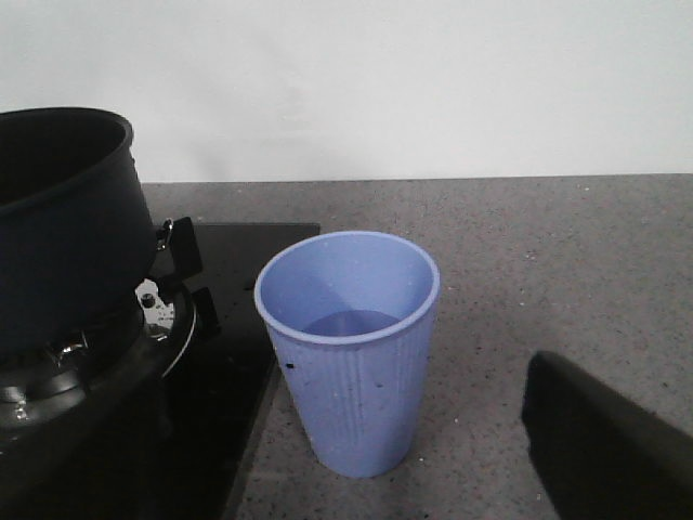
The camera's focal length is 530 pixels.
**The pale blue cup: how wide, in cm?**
7.3

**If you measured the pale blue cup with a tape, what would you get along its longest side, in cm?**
11.8

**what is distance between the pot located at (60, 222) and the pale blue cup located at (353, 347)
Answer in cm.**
15.7

